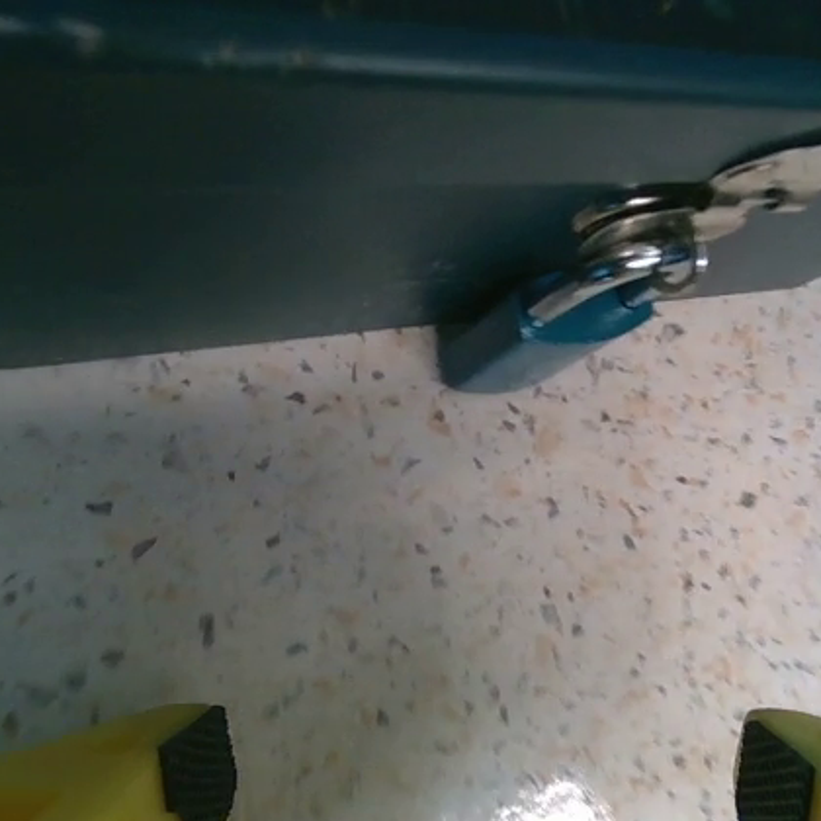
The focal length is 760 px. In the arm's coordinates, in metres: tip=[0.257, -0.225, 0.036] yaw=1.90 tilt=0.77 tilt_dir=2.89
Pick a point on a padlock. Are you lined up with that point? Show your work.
Padlock: pixel (526, 335)
Going straight down, the gripper lands at: (401, 715)
Gap right in the image ≈ 0.008 m
Gap up in the image ≈ 0.053 m
Image right, in the arm's axes = (cos(yaw), sin(yaw)) = (cos(1.90), sin(1.90)) = (-0.323, 0.946)
Image up, in the arm's axes = (-sin(yaw), cos(yaw)) = (-0.946, -0.323)
Move = gap right * image right + gap up * image up = 0.008 * (-0.323, 0.946) + 0.053 * (-0.946, -0.323) = (-0.053, -0.010) m
Target = tip + move = (0.257, -0.225) + (-0.053, -0.010) = (0.204, -0.235) m
Distance to move = sqrt((-0.053)^2 + (-0.010)^2) = 0.054 m
Lined up (within 0.02 m)? 0.054 >= 0.02, so no
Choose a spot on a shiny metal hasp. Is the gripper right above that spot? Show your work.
Shiny metal hasp: pixel (782, 172)
Going straight down, the gripper lands at: (401, 715)
Gap right in the image ≈ 0.013 m
Gap up in the image ≈ 0.060 m
Image right, in the arm's axes = (cos(yaw), sin(yaw)) = (cos(1.90), sin(1.90)) = (-0.323, 0.946)
Image up, in the arm's axes = (-sin(yaw), cos(yaw)) = (-0.946, -0.323)
Move = gap right * image right + gap up * image up = 0.013 * (-0.323, 0.946) + 0.060 * (-0.946, -0.323) = (-0.061, -0.007) m
Target = tip + move = (0.257, -0.225) + (-0.061, -0.007) = (0.196, -0.232) m
Distance to move = sqrt((-0.061)^2 + (-0.007)^2) = 0.061 m
Lined up (within 0.02 m)? 0.061 >= 0.02, so no
